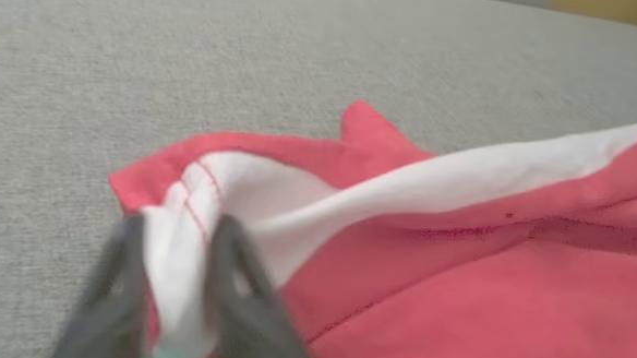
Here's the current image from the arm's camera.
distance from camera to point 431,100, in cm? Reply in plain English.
Along the camera's viewing axis, point 431,100 is 28.3 centimeters out.

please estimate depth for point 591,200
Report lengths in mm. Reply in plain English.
The camera is separated from point 591,200 by 177 millimeters.

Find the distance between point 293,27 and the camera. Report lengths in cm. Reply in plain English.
In camera coordinates, point 293,27 has a depth of 30.4 centimeters.

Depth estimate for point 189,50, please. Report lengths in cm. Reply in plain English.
The distance between the lens and point 189,50 is 25.0 centimeters.

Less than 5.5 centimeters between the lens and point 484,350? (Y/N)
N

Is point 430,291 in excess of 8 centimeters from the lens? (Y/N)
Y

